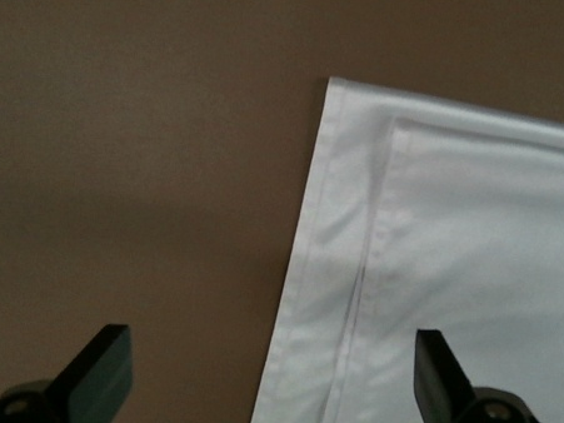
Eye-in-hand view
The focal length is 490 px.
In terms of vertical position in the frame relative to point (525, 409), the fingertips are further up.
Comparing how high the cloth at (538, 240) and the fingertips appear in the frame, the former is higher.
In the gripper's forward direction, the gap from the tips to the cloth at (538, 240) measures 13.7cm.
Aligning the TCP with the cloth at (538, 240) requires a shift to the right.
